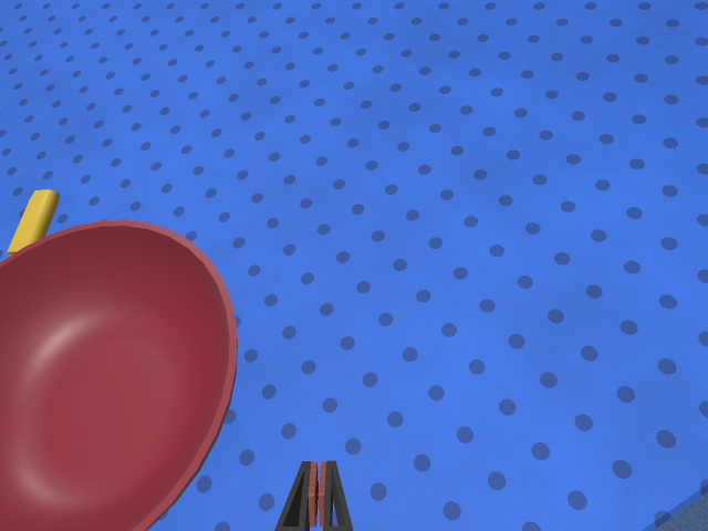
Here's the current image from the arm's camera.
TCP lateral offset to the point at (562, 134) (m)	right by 0.11
forward gap from fingertips along the gripper's pointing direction to the USB stick (m)	0.16
claw tip to the bowl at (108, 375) distance (m)	0.13
the point at (507, 97) camera distance (m)	0.30
